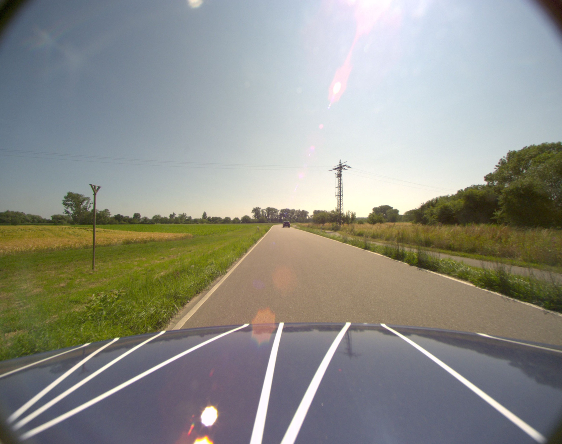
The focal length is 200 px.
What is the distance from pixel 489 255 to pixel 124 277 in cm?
1543

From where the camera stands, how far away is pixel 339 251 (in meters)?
10.6

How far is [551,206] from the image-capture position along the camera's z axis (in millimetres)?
27440

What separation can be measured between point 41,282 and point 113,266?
3016mm

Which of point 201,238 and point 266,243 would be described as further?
point 201,238

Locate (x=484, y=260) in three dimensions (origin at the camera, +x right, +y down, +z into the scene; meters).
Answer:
(8.13, 1.46, 7.94)

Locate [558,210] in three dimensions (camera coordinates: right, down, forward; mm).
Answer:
(38048, -1927, 27172)

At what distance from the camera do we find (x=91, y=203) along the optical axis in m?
8.95

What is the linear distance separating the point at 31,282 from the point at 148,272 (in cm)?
460

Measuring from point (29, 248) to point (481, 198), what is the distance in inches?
2441

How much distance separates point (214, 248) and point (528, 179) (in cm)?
4389

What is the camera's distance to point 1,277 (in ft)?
29.1

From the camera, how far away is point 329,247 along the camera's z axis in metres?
12.2

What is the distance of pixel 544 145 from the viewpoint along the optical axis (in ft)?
125

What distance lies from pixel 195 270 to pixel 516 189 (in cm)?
4486

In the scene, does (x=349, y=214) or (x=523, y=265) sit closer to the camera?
(x=523, y=265)

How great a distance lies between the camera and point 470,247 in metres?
9.49

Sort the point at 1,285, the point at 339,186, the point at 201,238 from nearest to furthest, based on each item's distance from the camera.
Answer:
the point at 1,285
the point at 201,238
the point at 339,186

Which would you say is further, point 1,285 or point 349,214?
point 349,214

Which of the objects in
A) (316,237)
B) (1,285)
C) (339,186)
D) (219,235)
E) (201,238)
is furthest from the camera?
(339,186)

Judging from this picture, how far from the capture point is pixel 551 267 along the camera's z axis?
654 cm

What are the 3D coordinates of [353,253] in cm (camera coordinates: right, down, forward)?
(354, 147, 978)

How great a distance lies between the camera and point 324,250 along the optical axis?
10879mm
